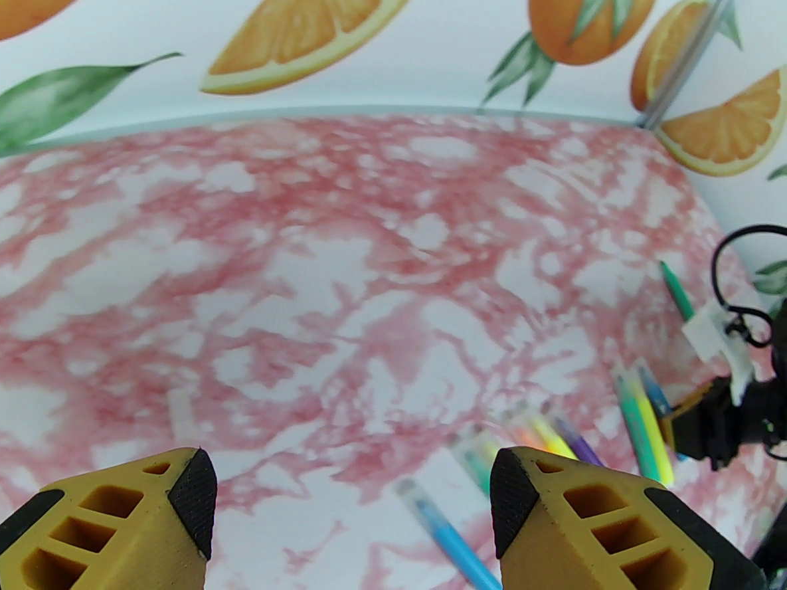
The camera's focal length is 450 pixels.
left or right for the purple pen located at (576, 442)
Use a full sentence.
To grasp the purple pen located at (576, 442), the jaws have to slide right.

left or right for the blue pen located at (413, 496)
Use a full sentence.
To grasp the blue pen located at (413, 496), the jaws have to slide right.

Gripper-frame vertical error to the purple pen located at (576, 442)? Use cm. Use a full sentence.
For the arm to point straight at the purple pen located at (576, 442), its up/down shift in the gripper's frame is 19.3 cm down.

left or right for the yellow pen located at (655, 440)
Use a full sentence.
To grasp the yellow pen located at (655, 440), the jaws have to slide right.

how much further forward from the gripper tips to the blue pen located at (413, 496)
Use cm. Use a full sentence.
The forward offset of the blue pen located at (413, 496) from the gripper's fingertips along the approach axis is 10.4 cm.

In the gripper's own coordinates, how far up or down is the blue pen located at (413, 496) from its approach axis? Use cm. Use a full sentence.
The gripper's vertical error to the blue pen located at (413, 496), expressed in its own frame, is 19.2 cm down.

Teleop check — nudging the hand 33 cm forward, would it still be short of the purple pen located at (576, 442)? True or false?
false

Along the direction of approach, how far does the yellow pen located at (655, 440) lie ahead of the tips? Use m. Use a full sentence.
For the fingertips to be even with the yellow pen located at (655, 440), the arm must advance 0.125 m.

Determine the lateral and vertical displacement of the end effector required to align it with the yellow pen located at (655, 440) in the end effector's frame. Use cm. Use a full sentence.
To line the gripper up with the yellow pen located at (655, 440) in its own frame, it should move 29.4 cm right and 21.5 cm down.

